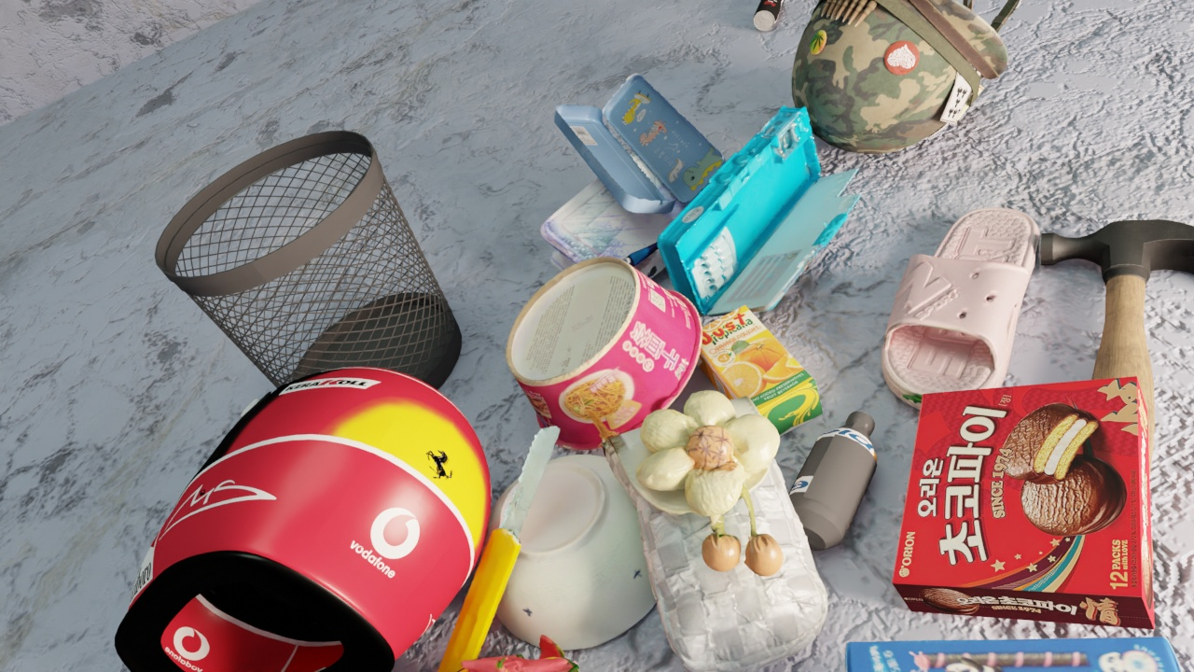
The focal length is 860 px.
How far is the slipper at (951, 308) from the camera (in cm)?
69.4
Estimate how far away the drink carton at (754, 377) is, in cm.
71.9
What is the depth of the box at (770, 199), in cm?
81.5
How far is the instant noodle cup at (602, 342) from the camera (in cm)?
75.1
